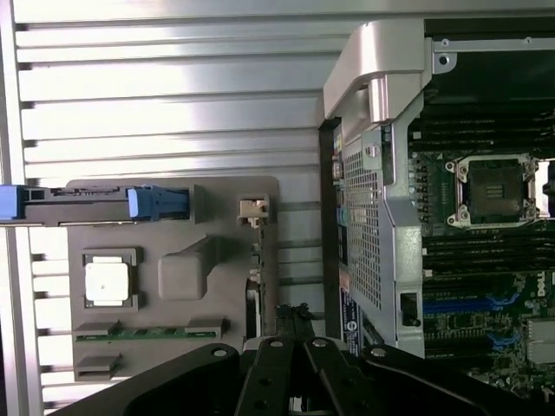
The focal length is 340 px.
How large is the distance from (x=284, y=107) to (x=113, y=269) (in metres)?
0.24

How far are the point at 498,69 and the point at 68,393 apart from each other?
500 millimetres

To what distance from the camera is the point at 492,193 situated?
1.146 ft

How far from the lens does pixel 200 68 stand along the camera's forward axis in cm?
35.7

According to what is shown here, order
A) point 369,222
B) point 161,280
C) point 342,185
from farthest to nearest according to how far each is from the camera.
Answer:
point 342,185, point 369,222, point 161,280

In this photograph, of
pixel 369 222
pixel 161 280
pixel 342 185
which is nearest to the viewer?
pixel 161 280

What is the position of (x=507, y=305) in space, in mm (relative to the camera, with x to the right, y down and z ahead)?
(242, 98, 354)

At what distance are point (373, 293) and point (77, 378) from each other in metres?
0.30

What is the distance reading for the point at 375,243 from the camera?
0.23 meters

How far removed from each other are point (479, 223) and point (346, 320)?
17.1 cm

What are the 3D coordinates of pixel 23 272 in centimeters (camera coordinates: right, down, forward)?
(-26.9, 6.5, 35.9)

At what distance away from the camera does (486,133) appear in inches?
13.65

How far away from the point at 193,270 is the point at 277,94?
222mm

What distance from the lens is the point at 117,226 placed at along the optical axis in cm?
35.2

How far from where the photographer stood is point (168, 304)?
35.7 cm

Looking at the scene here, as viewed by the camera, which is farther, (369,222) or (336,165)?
(336,165)

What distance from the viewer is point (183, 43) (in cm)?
35.6

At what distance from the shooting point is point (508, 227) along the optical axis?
0.35 metres

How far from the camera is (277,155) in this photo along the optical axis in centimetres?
36.3

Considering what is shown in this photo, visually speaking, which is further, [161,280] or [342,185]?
[342,185]

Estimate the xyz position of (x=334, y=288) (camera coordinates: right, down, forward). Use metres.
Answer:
(0.059, 0.078, 0.351)

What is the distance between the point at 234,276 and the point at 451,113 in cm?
27.8

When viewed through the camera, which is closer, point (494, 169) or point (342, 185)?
point (342, 185)
